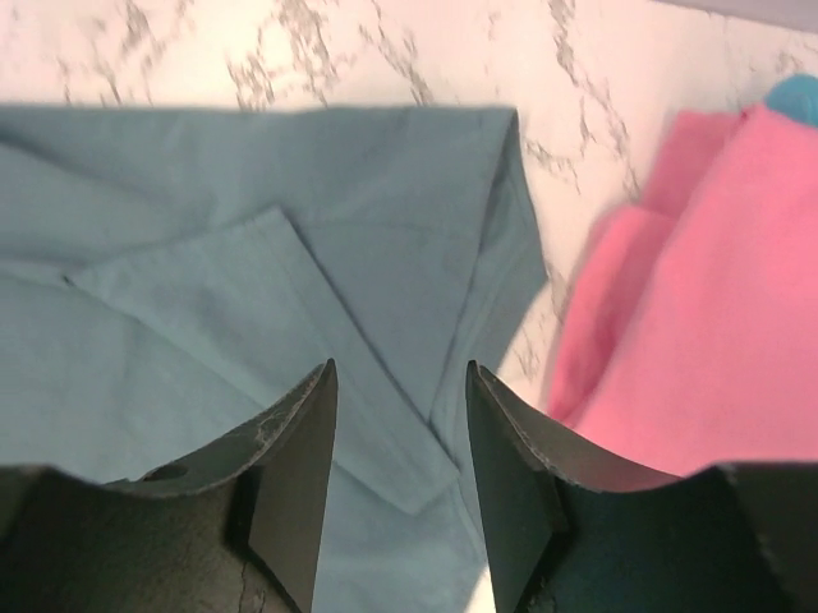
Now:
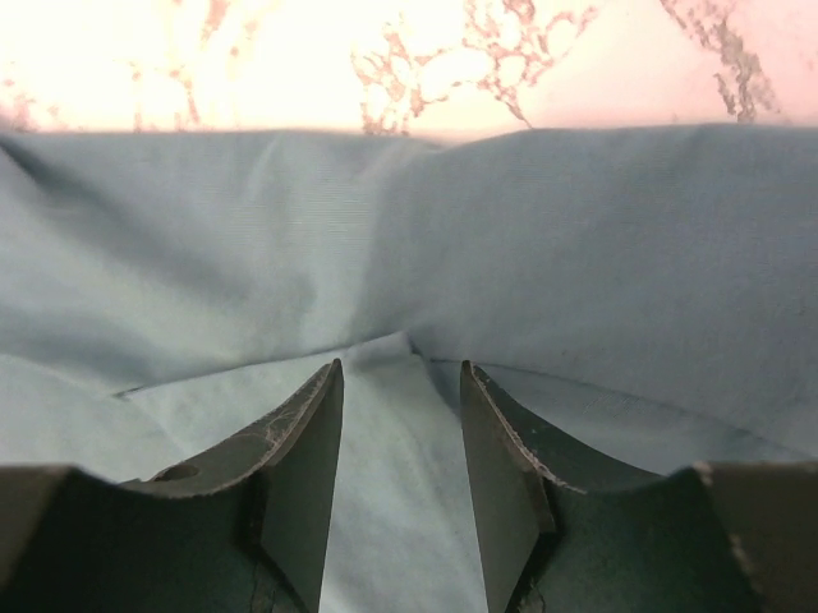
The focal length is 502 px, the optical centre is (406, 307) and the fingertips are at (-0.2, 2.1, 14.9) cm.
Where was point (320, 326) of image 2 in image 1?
[223, 213]
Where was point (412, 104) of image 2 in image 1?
[267, 97]
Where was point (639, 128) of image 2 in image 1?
[380, 106]
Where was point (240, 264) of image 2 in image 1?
[165, 186]
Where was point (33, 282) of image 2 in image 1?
out of view
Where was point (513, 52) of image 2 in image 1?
[320, 74]
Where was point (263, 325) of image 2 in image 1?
[183, 218]
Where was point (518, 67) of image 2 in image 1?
[323, 81]
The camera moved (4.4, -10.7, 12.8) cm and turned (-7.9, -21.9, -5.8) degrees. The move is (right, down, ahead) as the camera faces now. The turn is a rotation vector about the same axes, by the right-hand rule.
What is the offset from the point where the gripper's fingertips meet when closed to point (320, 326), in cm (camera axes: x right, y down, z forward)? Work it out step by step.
Match in image 1: (223, 213)
Lens distortion: small
With the camera's turn undone = (223, 213) rotated by (7.9, 21.9, 5.8) degrees = (433, 138)
Parallax in y = 138 - 326 = -188 px
Pixels from centre = 138 - 307 = -169 px
Depth = (focal length * move down - pixels from centre * move ahead) / parallax = (502 * (-10.7) - (-169) * 12.8) / (-188) = (-5371.4 - (-2163.2)) / (-188) = -3208.2 / (-188) = 17.1 cm
Right of the camera = (x - centre x) * depth / focal length = (320 - 406) * 17.1 / 502 = -2.9 cm
Down from the camera = (y - centre y) * depth / focal length = (326 - 307) * 17.1 / 502 = 0.6 cm
Offset = (right, down, depth) - fingertips = (-2.9, 0.6, 17.1) - (-0.2, 2.1, 14.9) = (-2.7, -1.5, 2.2) cm
Would closing now pinch that exact spot? no
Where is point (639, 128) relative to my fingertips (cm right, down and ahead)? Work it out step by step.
Match in image 1: (380, 106)
Lens distortion: small
With the camera's turn undone = (380, 106) rotated by (7.9, 21.9, 5.8) degrees = (612, 11)
Parallax in y = 11 - 128 = -117 px
Pixels from centre = 11 - 307 = -296 px
Depth = (focal length * move down - pixels from centre * move ahead) / parallax = (502 * (-10.7) - (-296) * 12.8) / (-117) = (-5371.4 - (-3788.8)) / (-117) = -1582.6 / (-117) = 13.5 cm
Right of the camera = (x - centre x) * depth / focal length = (639 - 406) * 13.5 / 502 = 6.3 cm
Down from the camera = (y - centre y) * depth / focal length = (128 - 307) * 13.5 / 502 = -4.8 cm
Offset = (right, down, depth) - fingertips = (6.3, -4.8, 13.5) - (-0.2, 2.1, 14.9) = (6.5, -6.9, -1.4) cm
Would closing now pinch that exact spot? no
